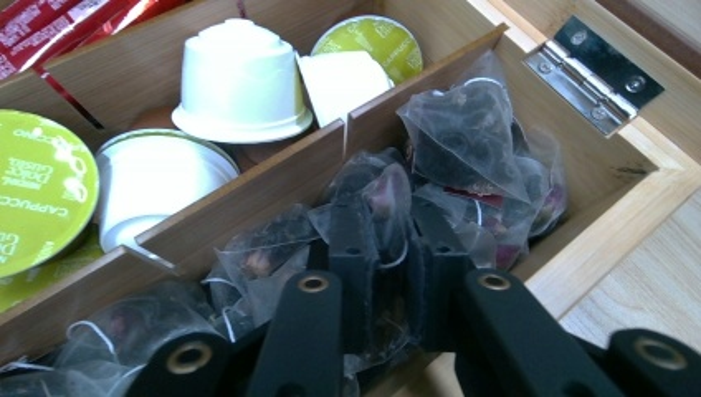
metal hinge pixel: (596, 70)
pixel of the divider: (273, 177)
